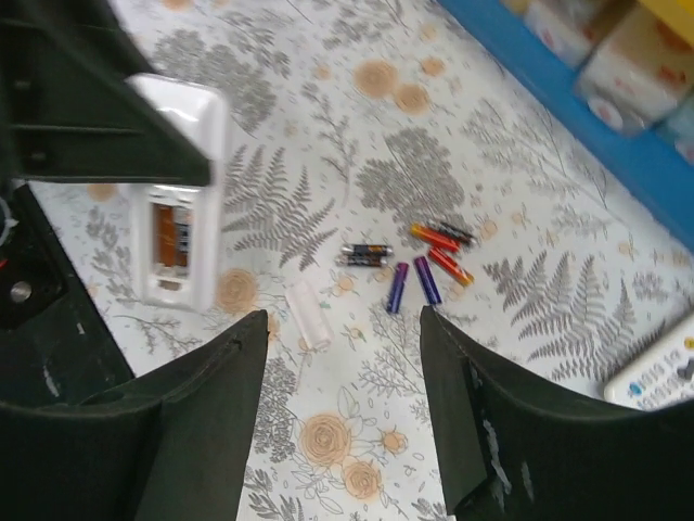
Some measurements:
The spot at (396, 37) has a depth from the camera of 411 millimetres.
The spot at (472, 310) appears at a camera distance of 350 millimetres.
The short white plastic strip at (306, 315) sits 364 millimetres from the camera.
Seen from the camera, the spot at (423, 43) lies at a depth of 406 millimetres.
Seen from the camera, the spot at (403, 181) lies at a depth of 380 millimetres.
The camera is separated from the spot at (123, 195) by 408 millimetres.
